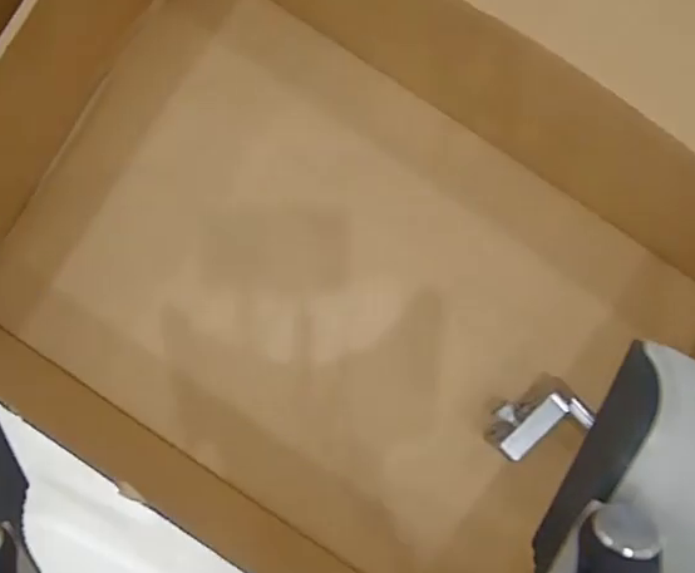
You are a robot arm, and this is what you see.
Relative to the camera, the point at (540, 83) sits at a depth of 0.248 meters.
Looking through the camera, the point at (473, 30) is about 0.243 meters away.
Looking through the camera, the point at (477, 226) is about 0.292 meters away.
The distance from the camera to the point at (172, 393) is 0.273 meters.
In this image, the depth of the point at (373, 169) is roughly 0.289 meters.
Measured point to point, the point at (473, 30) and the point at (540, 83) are 0.032 meters apart.
